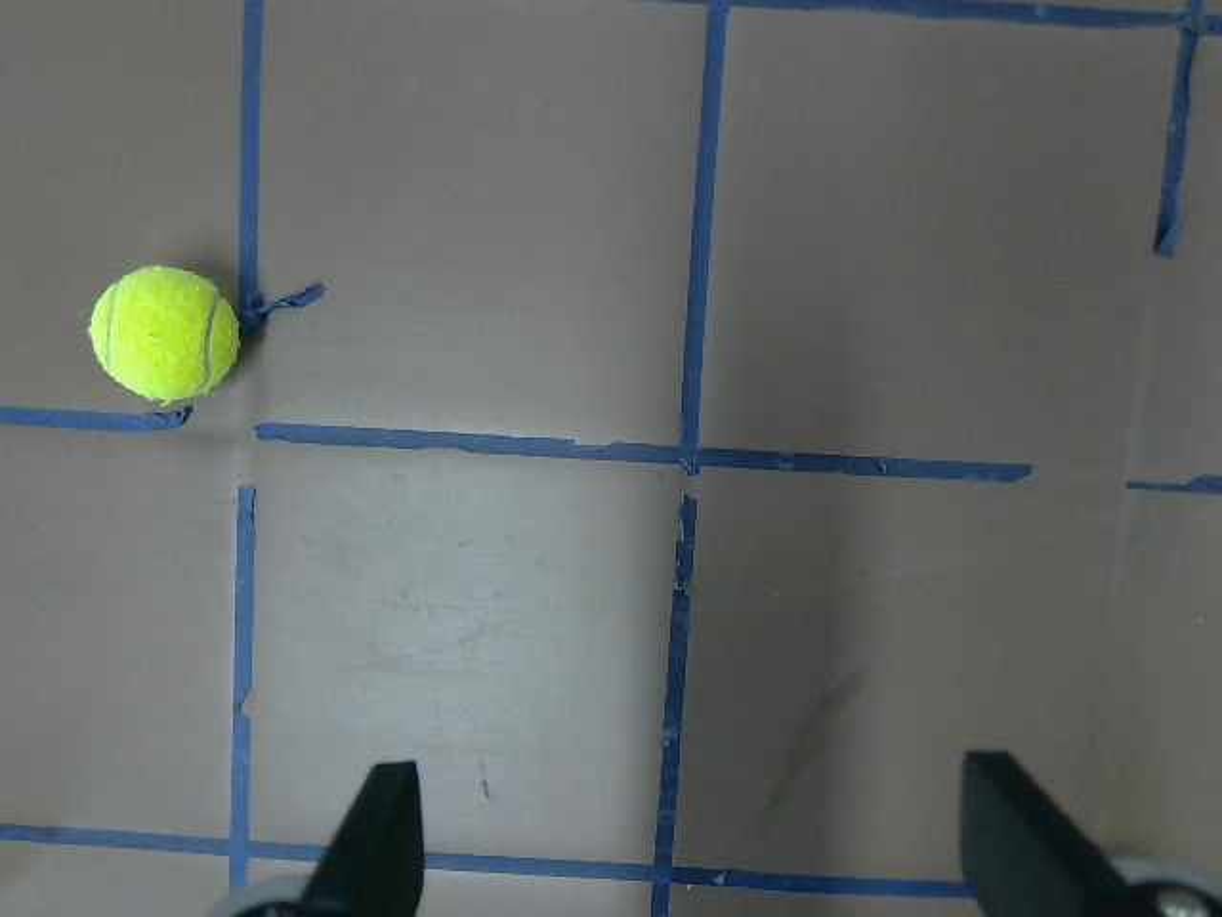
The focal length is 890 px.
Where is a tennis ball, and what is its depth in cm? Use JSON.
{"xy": [163, 335], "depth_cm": 41.5}
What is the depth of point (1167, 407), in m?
0.473
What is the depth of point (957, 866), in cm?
50.0
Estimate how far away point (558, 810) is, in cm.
49.7
